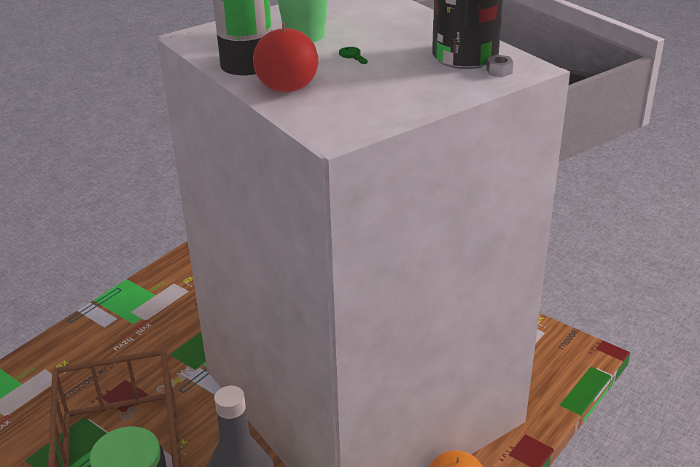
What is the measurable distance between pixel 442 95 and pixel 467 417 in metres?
0.463

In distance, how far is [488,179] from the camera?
98.4cm

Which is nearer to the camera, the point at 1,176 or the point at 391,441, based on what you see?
the point at 391,441

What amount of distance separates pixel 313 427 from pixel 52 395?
37.9cm

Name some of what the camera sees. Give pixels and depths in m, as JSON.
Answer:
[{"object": "key", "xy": [352, 54], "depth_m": 1.022}]

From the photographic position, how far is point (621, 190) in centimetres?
336.9

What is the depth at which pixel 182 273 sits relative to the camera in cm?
159.0

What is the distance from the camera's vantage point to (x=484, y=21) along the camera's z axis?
0.959 meters

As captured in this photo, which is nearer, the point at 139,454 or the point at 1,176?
the point at 139,454

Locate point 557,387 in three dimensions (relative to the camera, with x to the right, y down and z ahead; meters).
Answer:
(0.307, 0.227, 1.343)

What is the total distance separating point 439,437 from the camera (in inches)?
46.15

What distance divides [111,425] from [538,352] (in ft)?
2.130

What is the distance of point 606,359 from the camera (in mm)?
1390

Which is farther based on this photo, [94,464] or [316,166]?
[94,464]

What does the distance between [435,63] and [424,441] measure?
476mm

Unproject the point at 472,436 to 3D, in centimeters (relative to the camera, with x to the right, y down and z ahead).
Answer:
(16.4, 27.3, 122.0)

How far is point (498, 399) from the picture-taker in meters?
1.215

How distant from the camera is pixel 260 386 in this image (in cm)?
120.4
